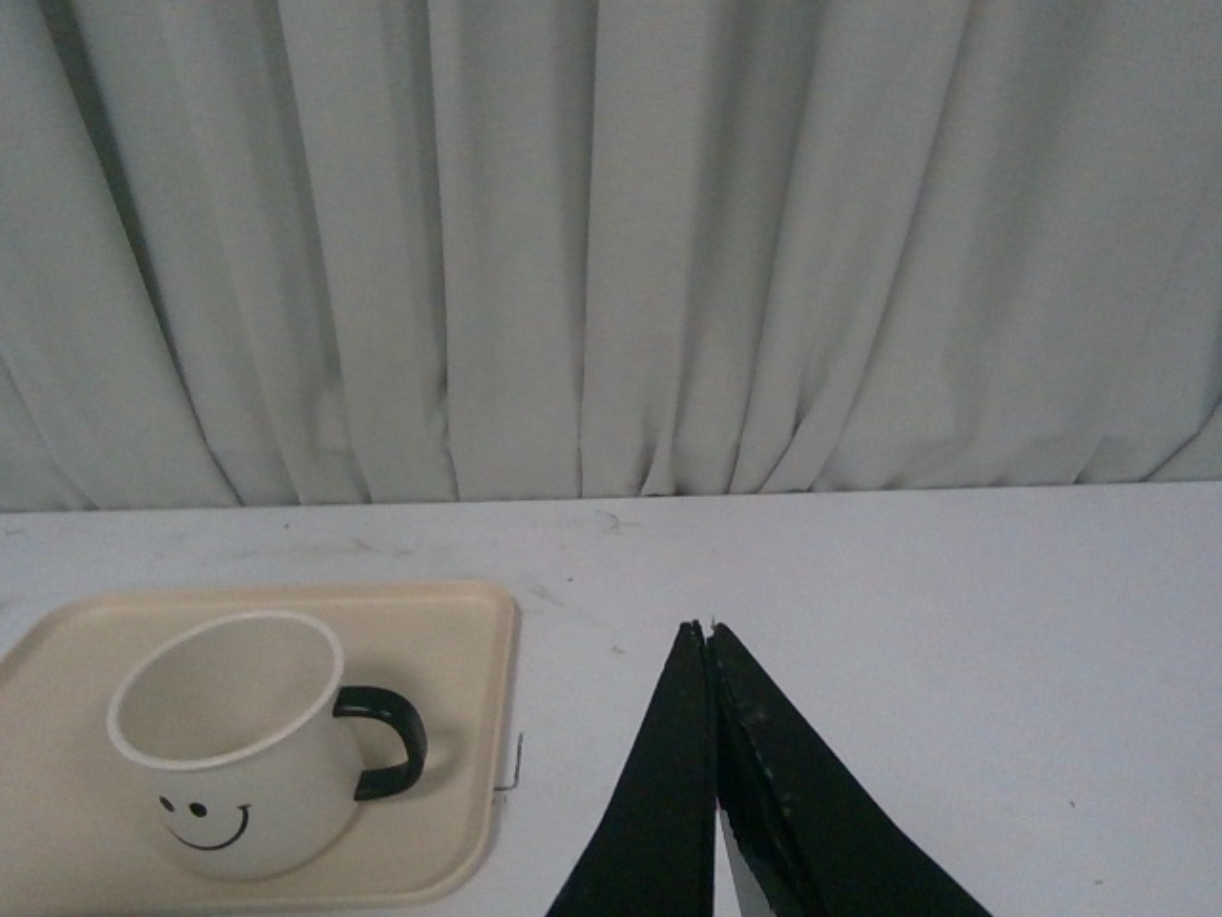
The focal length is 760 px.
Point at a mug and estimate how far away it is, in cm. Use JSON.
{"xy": [273, 755], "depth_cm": 30.6}
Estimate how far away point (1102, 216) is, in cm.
49.8
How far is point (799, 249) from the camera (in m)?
0.497
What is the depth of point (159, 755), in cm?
33.9
